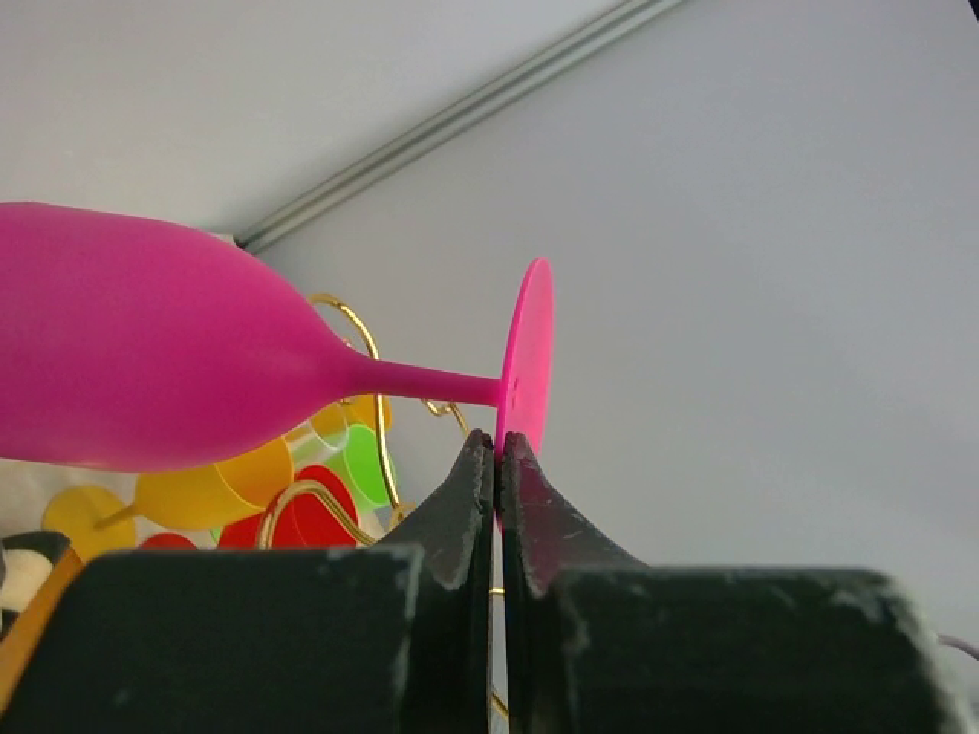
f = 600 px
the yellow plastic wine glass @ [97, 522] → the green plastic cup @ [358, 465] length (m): 0.210
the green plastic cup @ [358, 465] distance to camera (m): 0.562
